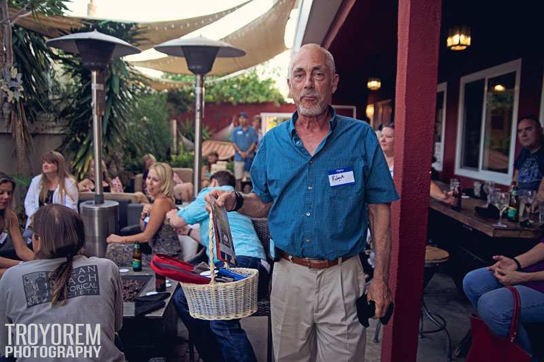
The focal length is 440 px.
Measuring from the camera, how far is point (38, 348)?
1.76m

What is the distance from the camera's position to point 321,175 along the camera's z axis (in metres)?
1.82

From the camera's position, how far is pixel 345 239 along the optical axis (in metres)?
1.83

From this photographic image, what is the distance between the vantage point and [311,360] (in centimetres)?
197

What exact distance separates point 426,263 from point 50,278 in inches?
94.2

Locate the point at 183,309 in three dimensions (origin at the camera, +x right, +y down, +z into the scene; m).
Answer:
(-0.59, 0.86, 2.92)

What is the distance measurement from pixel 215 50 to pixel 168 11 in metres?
4.03

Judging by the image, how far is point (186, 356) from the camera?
10.7 ft

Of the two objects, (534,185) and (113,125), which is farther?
(113,125)

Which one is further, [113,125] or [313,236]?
[113,125]

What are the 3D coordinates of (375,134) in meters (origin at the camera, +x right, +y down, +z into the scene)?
(0.44, -0.20, 1.87)

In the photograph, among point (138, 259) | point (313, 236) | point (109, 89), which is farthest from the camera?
point (109, 89)

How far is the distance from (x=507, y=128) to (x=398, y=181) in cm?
424

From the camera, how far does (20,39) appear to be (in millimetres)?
6496

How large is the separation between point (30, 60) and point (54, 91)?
1.61 m

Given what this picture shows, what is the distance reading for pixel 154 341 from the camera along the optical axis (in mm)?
2627

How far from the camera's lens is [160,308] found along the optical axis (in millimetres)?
2500

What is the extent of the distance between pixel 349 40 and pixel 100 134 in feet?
10.3

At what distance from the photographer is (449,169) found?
7500mm

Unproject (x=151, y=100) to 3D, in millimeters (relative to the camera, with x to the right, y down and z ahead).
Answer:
(-3213, -2136, 11625)

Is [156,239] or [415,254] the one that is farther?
[156,239]

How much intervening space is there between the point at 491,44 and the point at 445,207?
3.31 metres

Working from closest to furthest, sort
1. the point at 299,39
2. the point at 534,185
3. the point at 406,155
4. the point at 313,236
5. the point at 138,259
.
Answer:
the point at 313,236
the point at 406,155
the point at 138,259
the point at 534,185
the point at 299,39
